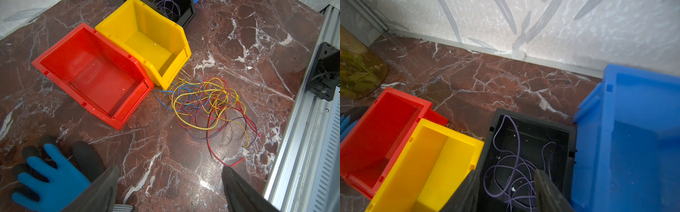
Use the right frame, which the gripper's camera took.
To be level with the blue bin at column 634, row 128, the gripper must still advance 123 millimetres.
The lateral correction needed for the blue bin at column 634, row 128 is to the right.
